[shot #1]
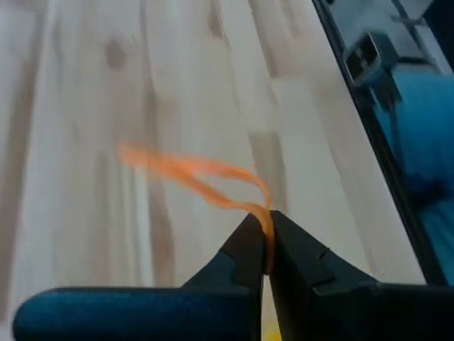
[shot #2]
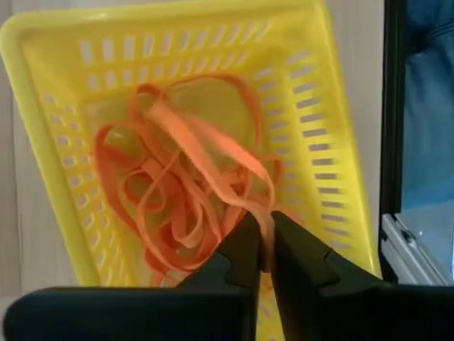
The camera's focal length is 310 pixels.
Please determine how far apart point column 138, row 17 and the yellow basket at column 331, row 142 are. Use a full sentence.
The Euclidean distance from point column 138, row 17 to the yellow basket at column 331, row 142 measures 3.5 inches.
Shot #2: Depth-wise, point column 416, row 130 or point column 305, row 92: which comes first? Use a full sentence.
Comparing how far point column 416, row 130 and point column 305, row 92 are from the camera, the nearer is point column 305, row 92.
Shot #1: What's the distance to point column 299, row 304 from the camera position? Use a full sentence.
Point column 299, row 304 appears at a camera distance of 2.6 inches.
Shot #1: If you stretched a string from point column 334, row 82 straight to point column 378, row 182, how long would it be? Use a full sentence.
The segment joining point column 334, row 82 and point column 378, row 182 has a length of 5.0 inches.
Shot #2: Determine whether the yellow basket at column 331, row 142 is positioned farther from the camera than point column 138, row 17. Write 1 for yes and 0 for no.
1
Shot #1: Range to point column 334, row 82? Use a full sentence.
The depth of point column 334, row 82 is 13.6 inches.
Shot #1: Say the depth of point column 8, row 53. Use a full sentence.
The estimated depth of point column 8, row 53 from the camera is 10.8 inches.
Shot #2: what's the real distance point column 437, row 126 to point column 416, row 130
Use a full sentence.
The 3D distance between point column 437, row 126 and point column 416, row 130 comes to 1.1 inches.
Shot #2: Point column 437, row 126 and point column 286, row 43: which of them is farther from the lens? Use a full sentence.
Seen from the camera, of point column 437, row 126 and point column 286, row 43 the further one is point column 437, row 126.
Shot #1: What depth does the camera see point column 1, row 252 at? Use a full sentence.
Seen from the camera, point column 1, row 252 lies at a depth of 8.0 inches.
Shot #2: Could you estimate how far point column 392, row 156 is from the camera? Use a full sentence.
The distance from the camera to point column 392, row 156 comes out to 8.4 inches.
